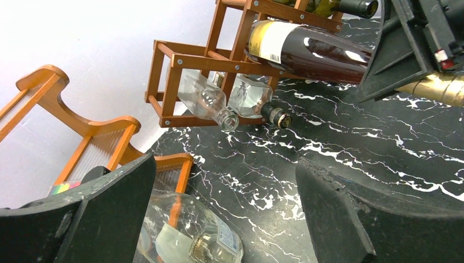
How far do I need to slide sideways to line up with the dark wine bottle at <302, 50>?
1: right: 4.3 inches 2: left: 4.3 inches
1: right: 4.3 inches

For alignment with the black cap at <274, 114>, what lateral step should the arm take?
1: left: 3.3 inches 2: right: 3.3 inches
2: right: 3.3 inches

How far left/right must the TCP travel to sit in line with the wine rack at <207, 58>?
1: left: 1.2 inches 2: right: 1.2 inches
1: left: 1.2 inches

Ignoring left-right and up-down, how far ahead of the fingers along the approach axis is the dark wine bottle at <302, 50>?
1: 18.2 inches 2: 8.8 inches 3: 4.2 inches
2: 8.8 inches

the depth at the black cap at <274, 114>?
1: 27.1 inches 2: 15.9 inches
2: 15.9 inches

